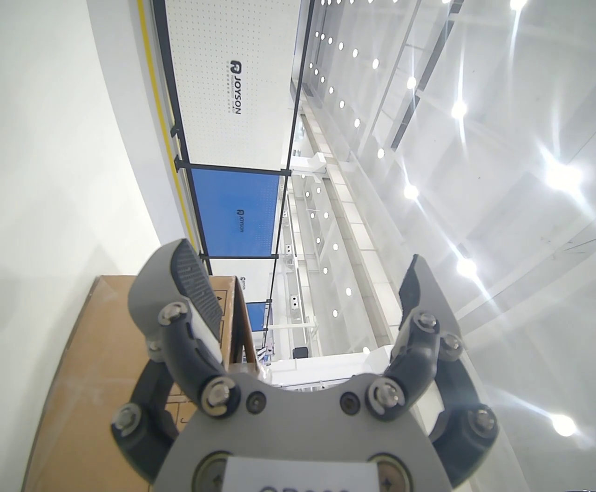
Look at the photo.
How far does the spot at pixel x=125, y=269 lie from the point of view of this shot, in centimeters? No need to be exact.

31cm

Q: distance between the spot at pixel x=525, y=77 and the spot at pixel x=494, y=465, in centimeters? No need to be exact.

633cm

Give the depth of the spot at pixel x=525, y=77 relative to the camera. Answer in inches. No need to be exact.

115in

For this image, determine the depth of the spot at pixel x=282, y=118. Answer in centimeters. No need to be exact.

202cm

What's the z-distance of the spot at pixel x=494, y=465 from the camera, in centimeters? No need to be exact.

330cm

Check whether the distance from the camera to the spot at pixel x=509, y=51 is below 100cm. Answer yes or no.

no

